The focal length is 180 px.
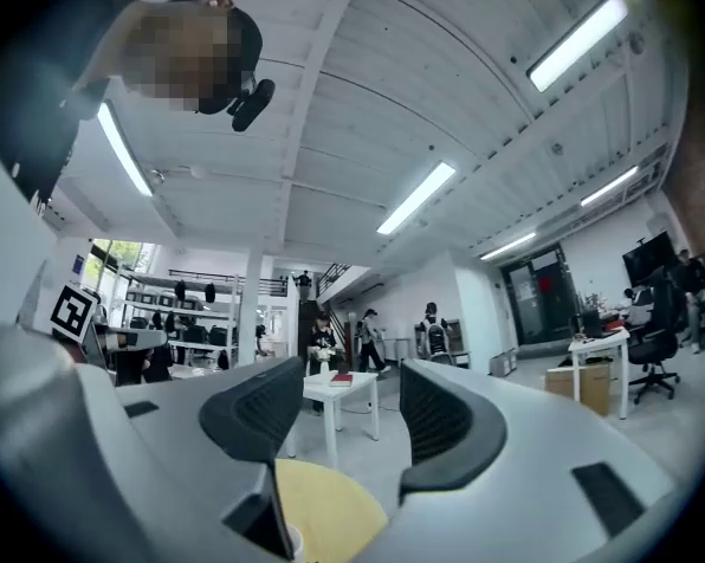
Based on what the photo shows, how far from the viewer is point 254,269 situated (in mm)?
2943

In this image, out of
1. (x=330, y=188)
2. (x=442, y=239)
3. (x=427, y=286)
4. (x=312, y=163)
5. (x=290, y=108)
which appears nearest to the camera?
(x=290, y=108)

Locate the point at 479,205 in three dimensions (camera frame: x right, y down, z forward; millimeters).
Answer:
(2088, -1216, 2437)

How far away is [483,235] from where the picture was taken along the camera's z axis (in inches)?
134.71

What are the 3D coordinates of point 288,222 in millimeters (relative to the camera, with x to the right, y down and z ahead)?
(-1062, -960, 2755)

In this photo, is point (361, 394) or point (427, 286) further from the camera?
point (427, 286)

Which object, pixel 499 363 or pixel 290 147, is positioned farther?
pixel 499 363

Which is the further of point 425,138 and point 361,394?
point 361,394

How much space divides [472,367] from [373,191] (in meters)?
3.646

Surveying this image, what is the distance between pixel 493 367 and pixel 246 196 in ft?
18.231

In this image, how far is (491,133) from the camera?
1.257 m

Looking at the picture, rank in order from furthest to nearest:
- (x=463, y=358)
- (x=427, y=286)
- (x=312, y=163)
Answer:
(x=427, y=286), (x=463, y=358), (x=312, y=163)

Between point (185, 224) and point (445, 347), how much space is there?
495.5 cm

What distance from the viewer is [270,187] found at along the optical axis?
6.549 ft

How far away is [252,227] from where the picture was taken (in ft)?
9.238

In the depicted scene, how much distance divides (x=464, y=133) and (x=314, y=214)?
2220 millimetres

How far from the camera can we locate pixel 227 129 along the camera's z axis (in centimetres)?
114.5

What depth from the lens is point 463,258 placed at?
12.776 feet

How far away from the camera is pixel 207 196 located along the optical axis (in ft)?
6.432

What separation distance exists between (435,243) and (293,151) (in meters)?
3.310

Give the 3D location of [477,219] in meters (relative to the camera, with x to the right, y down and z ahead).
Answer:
(2.309, -1.114, 2.820)

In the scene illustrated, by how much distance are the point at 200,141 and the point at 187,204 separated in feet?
4.275

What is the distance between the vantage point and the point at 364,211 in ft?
8.529
